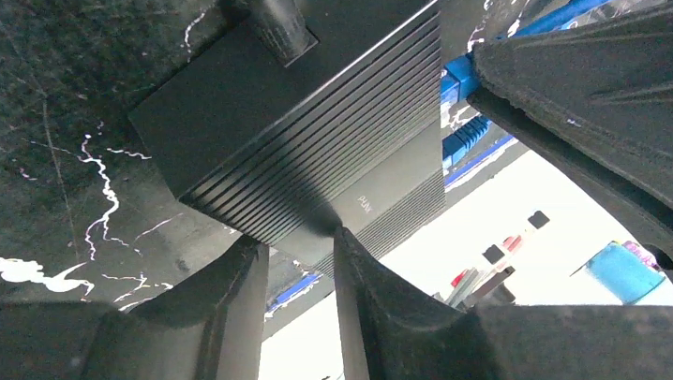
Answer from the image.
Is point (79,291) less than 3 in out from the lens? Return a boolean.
false
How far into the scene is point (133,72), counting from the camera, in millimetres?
Point (133,72) lies at roughly 82 mm from the camera.
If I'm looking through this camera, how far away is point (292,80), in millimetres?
Point (292,80) is at a depth of 81 mm.
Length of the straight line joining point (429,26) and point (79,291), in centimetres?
The distance from point (429,26) to point (79,291) is 12.8 cm.
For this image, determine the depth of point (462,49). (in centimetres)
Point (462,49) appears at a camera distance of 16.1 cm.
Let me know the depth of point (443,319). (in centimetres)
In camera coordinates, point (443,319) has a depth of 6.6 cm.
